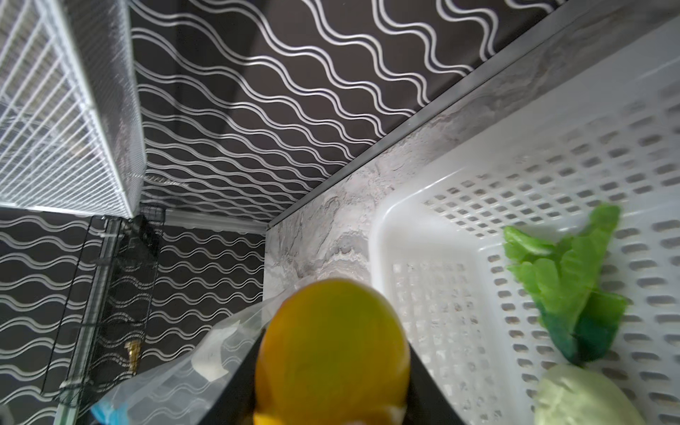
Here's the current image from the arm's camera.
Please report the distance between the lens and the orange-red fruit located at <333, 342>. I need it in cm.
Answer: 6.3 cm.
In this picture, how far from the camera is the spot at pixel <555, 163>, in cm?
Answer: 13.7 cm.
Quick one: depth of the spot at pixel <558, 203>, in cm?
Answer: 16.3 cm.
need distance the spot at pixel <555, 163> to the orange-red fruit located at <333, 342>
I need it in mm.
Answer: 160 mm.
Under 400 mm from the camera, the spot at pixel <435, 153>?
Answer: Yes.
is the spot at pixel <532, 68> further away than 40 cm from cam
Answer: No.
